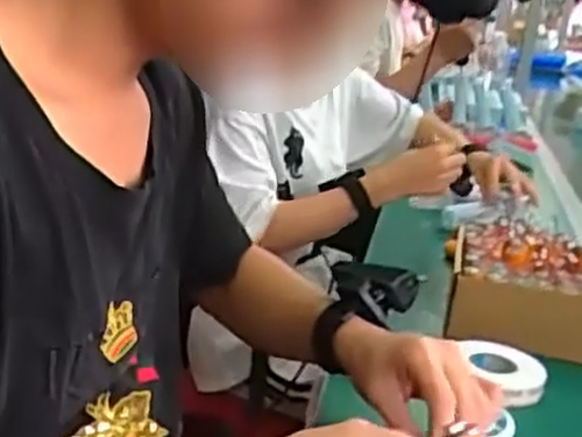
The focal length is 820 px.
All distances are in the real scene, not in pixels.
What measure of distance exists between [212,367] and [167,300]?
1.943 ft

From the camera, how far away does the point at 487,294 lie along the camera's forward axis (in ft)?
2.799

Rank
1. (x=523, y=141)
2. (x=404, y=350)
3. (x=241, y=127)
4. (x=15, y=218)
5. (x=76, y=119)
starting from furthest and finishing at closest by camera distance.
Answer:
(x=523, y=141)
(x=241, y=127)
(x=404, y=350)
(x=76, y=119)
(x=15, y=218)

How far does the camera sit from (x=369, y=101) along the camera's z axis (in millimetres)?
1463

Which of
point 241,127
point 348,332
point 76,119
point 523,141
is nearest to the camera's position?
point 76,119

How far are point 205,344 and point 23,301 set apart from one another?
2.602 feet

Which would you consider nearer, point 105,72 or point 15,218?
point 15,218

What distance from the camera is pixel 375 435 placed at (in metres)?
0.470

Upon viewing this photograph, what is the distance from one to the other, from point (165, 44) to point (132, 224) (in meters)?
0.118

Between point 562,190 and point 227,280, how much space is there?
4.319 feet

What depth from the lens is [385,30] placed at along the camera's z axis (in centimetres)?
182.5

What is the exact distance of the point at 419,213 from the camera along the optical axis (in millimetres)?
1329

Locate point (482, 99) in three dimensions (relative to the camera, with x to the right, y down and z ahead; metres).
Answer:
(0.554, -0.345, 2.446)

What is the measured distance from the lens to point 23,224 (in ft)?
1.444

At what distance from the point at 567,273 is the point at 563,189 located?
1066 millimetres

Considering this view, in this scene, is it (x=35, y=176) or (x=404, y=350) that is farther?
(x=404, y=350)

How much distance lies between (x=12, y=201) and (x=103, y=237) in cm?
7.9

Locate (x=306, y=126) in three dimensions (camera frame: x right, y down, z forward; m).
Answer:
(0.024, -0.145, 1.304)

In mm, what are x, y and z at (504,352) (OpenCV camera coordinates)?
(203, 128, 802)

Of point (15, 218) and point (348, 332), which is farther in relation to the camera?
point (348, 332)

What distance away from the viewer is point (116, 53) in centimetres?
49.5

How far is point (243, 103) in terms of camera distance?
542 millimetres

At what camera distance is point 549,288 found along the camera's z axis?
33.35 inches
